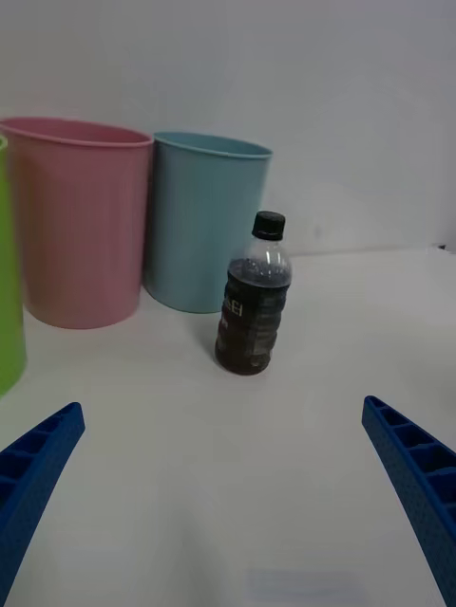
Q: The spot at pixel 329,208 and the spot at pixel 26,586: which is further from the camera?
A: spot at pixel 329,208
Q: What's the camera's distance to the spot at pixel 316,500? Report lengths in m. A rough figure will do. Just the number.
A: 0.30
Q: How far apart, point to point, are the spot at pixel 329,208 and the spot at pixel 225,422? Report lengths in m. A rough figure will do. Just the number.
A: 0.55
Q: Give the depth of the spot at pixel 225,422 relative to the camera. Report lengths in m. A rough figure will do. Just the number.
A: 0.37
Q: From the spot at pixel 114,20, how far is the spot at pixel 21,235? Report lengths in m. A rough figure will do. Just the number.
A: 0.29
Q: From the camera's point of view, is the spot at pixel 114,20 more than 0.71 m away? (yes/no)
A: No
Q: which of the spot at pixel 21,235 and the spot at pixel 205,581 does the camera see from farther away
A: spot at pixel 21,235
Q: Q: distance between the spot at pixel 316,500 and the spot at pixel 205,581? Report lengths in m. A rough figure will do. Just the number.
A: 0.11
